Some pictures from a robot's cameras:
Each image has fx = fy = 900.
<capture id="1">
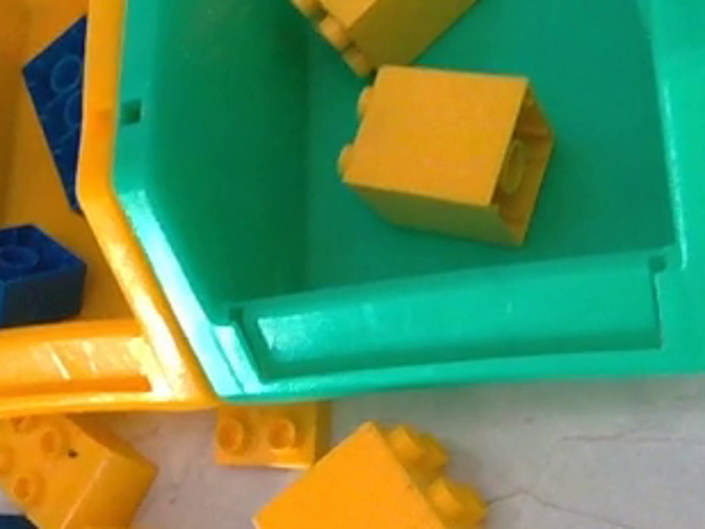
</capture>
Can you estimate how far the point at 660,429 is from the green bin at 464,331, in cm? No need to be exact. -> 5
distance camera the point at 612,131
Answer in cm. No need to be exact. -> 23
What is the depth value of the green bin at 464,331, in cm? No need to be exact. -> 20
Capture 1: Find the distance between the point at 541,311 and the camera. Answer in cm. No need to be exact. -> 19
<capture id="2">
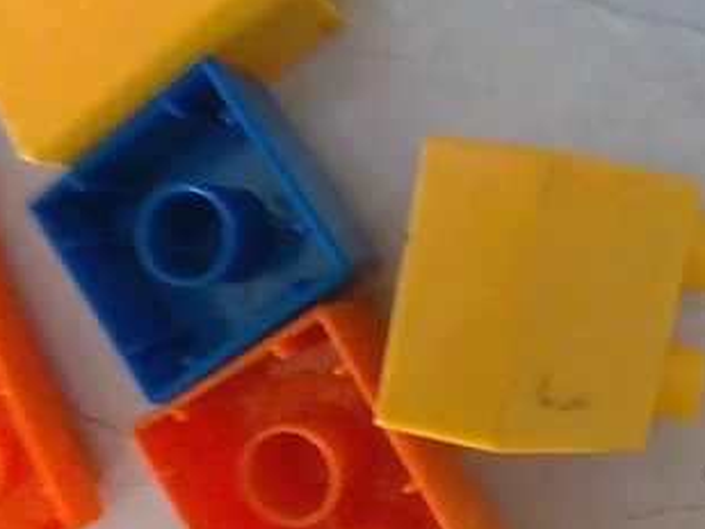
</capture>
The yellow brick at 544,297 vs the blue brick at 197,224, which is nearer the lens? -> yellow brick
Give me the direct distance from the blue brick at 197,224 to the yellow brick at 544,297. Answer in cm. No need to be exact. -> 5
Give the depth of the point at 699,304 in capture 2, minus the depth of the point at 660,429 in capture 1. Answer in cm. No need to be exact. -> -9
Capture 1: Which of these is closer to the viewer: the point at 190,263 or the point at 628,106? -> point at 190,263
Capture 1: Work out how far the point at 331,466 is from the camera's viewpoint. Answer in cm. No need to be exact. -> 21
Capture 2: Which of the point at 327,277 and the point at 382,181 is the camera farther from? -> point at 382,181
